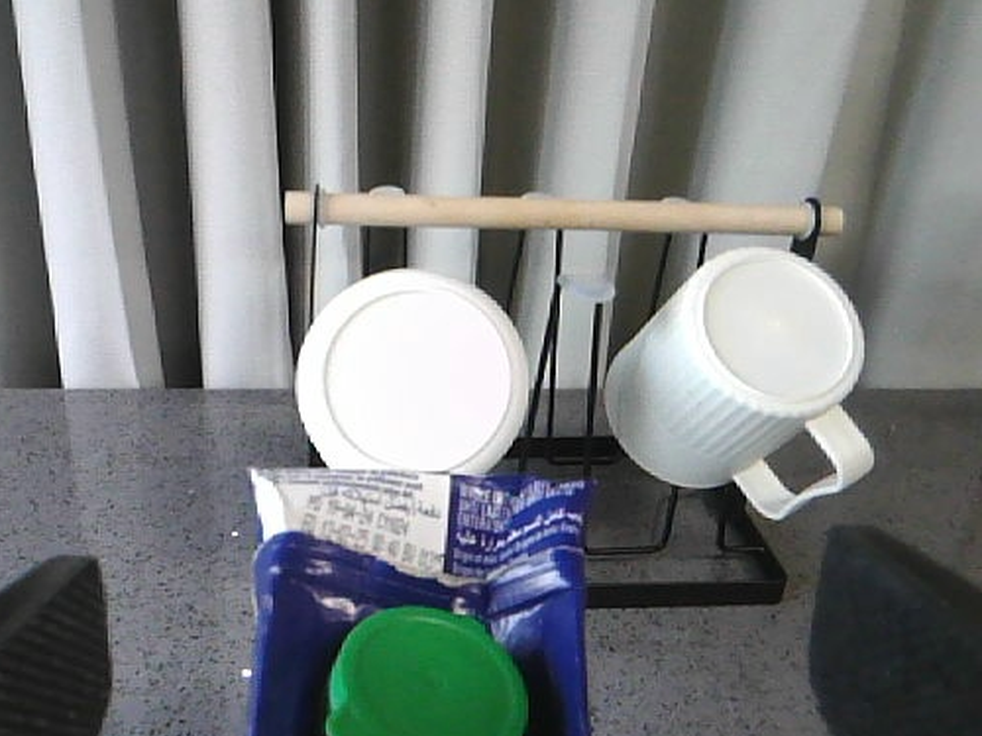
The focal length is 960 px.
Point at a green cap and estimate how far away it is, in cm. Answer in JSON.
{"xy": [425, 689], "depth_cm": 14.4}
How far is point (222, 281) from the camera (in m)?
0.563
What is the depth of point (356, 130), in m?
0.511
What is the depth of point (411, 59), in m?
0.496
